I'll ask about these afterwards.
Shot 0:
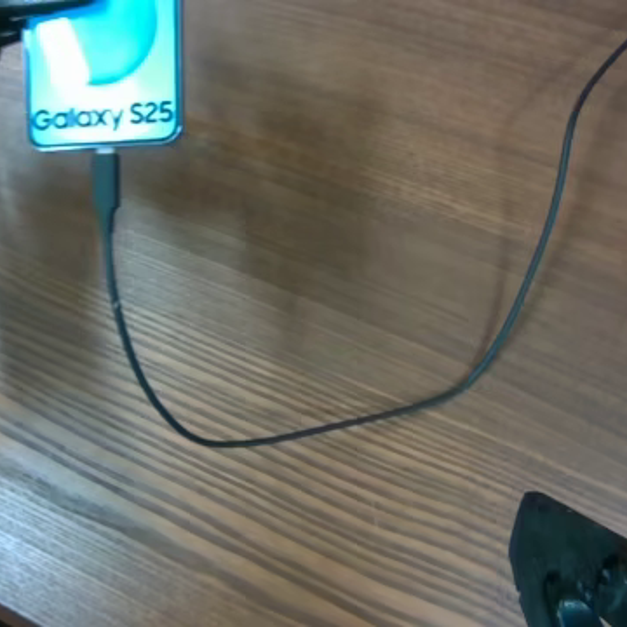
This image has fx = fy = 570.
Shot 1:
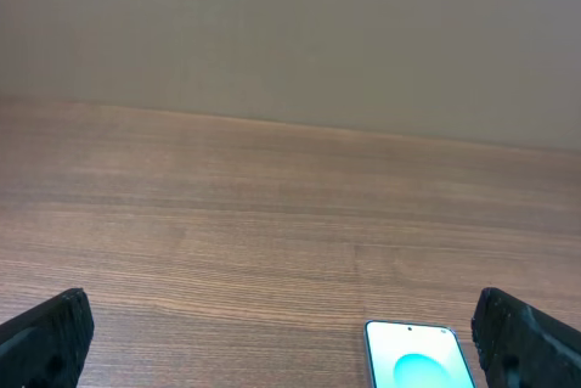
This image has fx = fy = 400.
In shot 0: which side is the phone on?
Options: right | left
left
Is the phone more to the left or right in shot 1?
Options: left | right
right
